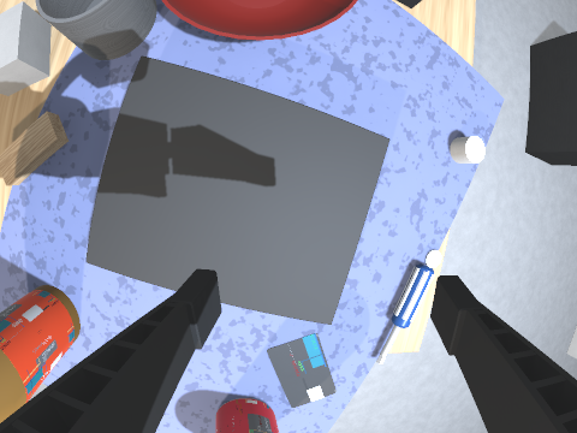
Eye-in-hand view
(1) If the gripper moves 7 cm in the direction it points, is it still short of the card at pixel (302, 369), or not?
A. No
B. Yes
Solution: B. Yes
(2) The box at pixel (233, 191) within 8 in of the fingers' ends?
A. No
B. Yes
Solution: B. Yes
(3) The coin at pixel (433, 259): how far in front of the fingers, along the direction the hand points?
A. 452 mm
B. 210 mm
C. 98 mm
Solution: B. 210 mm
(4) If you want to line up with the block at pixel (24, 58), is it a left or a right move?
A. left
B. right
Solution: A. left
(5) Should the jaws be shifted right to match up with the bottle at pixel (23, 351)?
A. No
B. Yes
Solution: A. No
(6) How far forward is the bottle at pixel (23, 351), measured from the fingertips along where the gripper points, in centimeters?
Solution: 1.0 cm.
